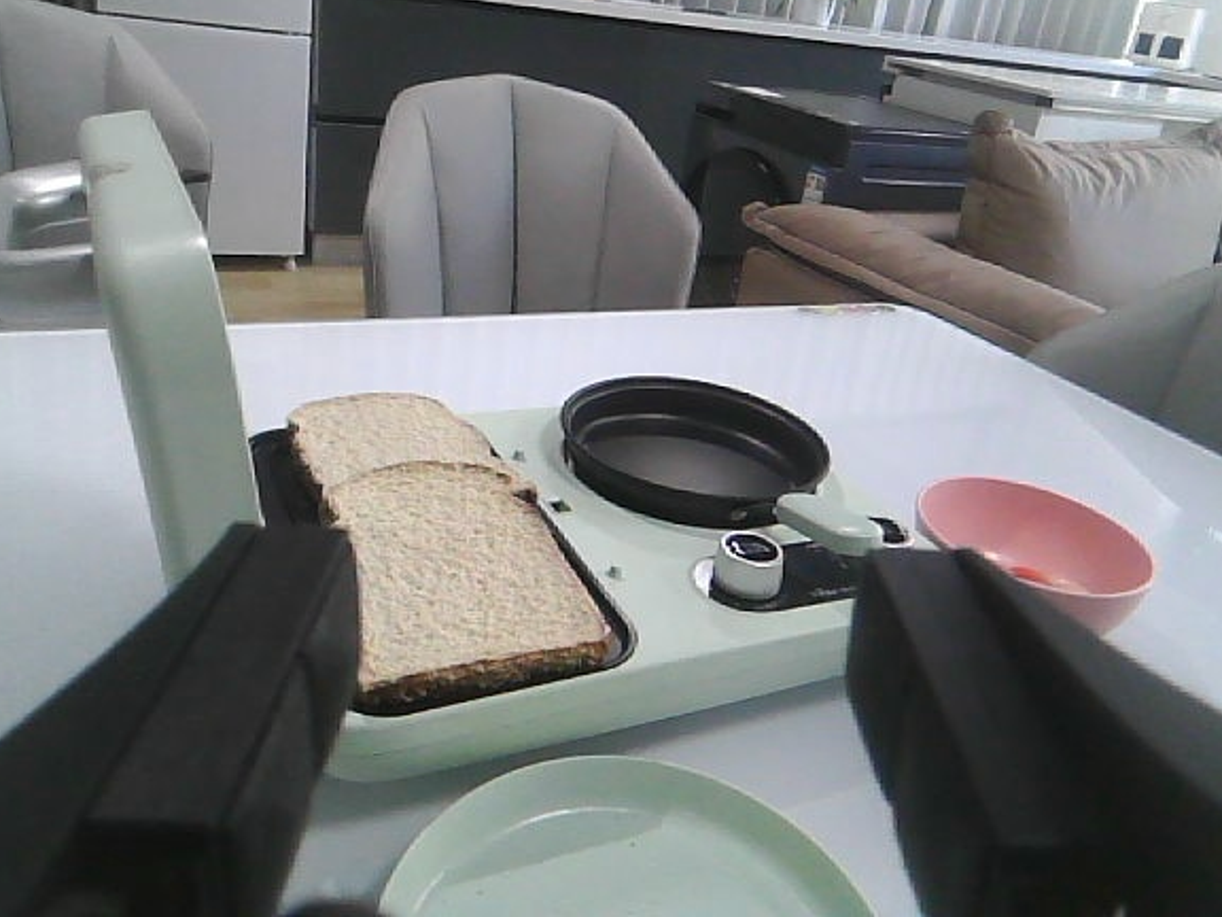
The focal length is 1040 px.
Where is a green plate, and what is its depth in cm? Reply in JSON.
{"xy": [612, 854], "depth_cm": 42.1}
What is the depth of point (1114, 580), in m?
0.62
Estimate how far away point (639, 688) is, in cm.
45.3
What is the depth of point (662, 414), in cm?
69.9
